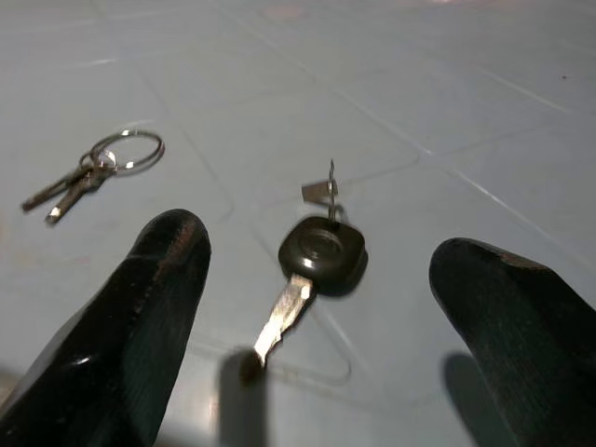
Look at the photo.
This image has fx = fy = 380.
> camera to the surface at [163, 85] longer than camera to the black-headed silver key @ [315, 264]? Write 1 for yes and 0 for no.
1
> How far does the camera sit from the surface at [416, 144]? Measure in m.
Roughly 0.224 m from the viewpoint.
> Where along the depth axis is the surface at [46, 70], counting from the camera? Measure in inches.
Roughly 12.2 in.
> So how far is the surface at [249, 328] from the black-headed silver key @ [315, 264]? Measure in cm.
Roughly 3.6 cm.
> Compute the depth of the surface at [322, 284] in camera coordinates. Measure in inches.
About 6.1 in from the camera.
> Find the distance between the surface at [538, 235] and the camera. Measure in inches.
6.8 in.
